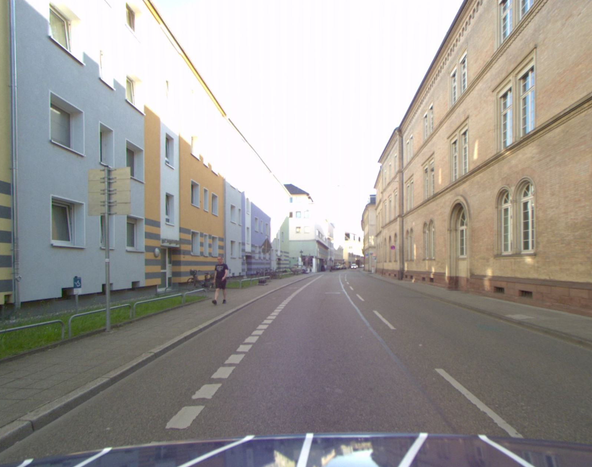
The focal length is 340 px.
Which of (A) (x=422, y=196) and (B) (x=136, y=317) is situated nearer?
(B) (x=136, y=317)

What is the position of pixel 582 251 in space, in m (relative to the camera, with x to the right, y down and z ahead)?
(7.96, 0.52, 8.97)

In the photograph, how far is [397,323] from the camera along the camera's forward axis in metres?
8.78

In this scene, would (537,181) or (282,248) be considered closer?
(537,181)

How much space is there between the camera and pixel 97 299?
36.7ft

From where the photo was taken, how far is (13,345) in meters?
6.22

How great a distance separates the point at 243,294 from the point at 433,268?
42.3 ft

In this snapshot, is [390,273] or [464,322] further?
[390,273]

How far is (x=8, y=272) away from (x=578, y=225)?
1464 cm

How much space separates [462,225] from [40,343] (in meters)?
19.1

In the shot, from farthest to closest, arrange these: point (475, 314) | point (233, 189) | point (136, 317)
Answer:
point (233, 189) → point (475, 314) → point (136, 317)

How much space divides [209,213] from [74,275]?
38.4 ft

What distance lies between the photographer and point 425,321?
934 cm

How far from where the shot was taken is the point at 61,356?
5.85m

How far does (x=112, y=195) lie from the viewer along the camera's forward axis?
732 cm

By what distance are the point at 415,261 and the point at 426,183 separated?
20.4 ft

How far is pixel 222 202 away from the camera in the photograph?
79.3ft

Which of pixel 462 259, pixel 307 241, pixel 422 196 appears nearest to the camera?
pixel 462 259

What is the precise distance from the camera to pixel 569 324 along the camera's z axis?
818 cm

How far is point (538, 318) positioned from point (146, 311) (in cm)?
1142

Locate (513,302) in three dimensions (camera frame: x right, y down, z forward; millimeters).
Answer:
(8149, 2569, 11993)

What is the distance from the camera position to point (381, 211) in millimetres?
45899

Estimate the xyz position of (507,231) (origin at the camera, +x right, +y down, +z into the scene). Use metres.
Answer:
(8.76, -0.05, 13.59)
